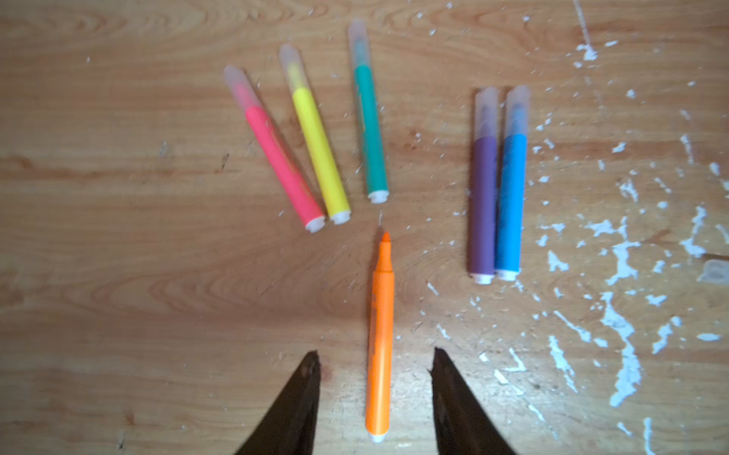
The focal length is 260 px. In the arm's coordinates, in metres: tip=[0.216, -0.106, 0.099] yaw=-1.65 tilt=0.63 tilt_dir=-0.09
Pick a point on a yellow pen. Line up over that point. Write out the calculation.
Yellow pen: at (319, 150)
Where the gripper would land: (367, 318)
Offset right in the image ≈ -0.034 m
Offset up in the image ≈ 0.111 m
Image right, in the arm's axes = (cos(yaw), sin(yaw)) = (cos(-1.65), sin(-1.65)) = (-0.079, -0.997)
Image up, in the arm's axes = (-sin(yaw), cos(yaw)) = (0.997, -0.079)
Move = offset right * image right + offset up * image up = -0.034 * (-0.079, -0.997) + 0.111 * (0.997, -0.079) = (0.113, 0.025) m
Goal = tip + move = (0.216, -0.106) + (0.113, 0.025) = (0.329, -0.081) m
Distance to move = sqrt(0.113^2 + 0.025^2) = 0.116 m
Lined up before the move (within 0.02 m)? 0.116 >= 0.02, so no
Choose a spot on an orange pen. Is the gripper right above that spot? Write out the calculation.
Orange pen: at (381, 334)
Where the gripper would land: (367, 318)
Offset right in the image ≈ 0.009 m
Offset up in the image ≈ -0.009 m
Image right, in the arm's axes = (cos(yaw), sin(yaw)) = (cos(-1.65), sin(-1.65)) = (-0.079, -0.997)
Image up, in the arm's axes = (-sin(yaw), cos(yaw)) = (0.997, -0.079)
Move = offset right * image right + offset up * image up = 0.009 * (-0.079, -0.997) + (-0.009) * (0.997, -0.079) = (-0.010, -0.008) m
Goal = tip + move = (0.216, -0.106) + (-0.010, -0.008) = (0.206, -0.114) m
Distance to move = sqrt((-0.010)^2 + (-0.008)^2) = 0.013 m
Lined up (within 0.02 m)? 0.013 < 0.02, so yes
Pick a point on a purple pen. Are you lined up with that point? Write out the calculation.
Purple pen: at (483, 197)
Where the gripper would land: (367, 318)
Offset right in the image ≈ 0.083 m
Offset up in the image ≈ 0.077 m
Image right, in the arm's axes = (cos(yaw), sin(yaw)) = (cos(-1.65), sin(-1.65)) = (-0.079, -0.997)
Image up, in the arm's axes = (-sin(yaw), cos(yaw)) = (0.997, -0.079)
Move = offset right * image right + offset up * image up = 0.083 * (-0.079, -0.997) + 0.077 * (0.997, -0.079) = (0.070, -0.089) m
Goal = tip + move = (0.216, -0.106) + (0.070, -0.089) = (0.286, -0.195) m
Distance to move = sqrt(0.070^2 + (-0.089)^2) = 0.113 m
Lined up (within 0.02 m)? 0.113 >= 0.02, so no
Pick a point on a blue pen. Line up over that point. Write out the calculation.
Blue pen: at (511, 197)
Where the gripper would land: (367, 318)
Offset right in the image ≈ 0.102 m
Offset up in the image ≈ 0.077 m
Image right, in the arm's axes = (cos(yaw), sin(yaw)) = (cos(-1.65), sin(-1.65)) = (-0.079, -0.997)
Image up, in the arm's axes = (-sin(yaw), cos(yaw)) = (0.997, -0.079)
Move = offset right * image right + offset up * image up = 0.102 * (-0.079, -0.997) + 0.077 * (0.997, -0.079) = (0.069, -0.108) m
Goal = tip + move = (0.216, -0.106) + (0.069, -0.108) = (0.285, -0.214) m
Distance to move = sqrt(0.069^2 + (-0.108)^2) = 0.128 m
Lined up before the move (within 0.02 m)? 0.128 >= 0.02, so no
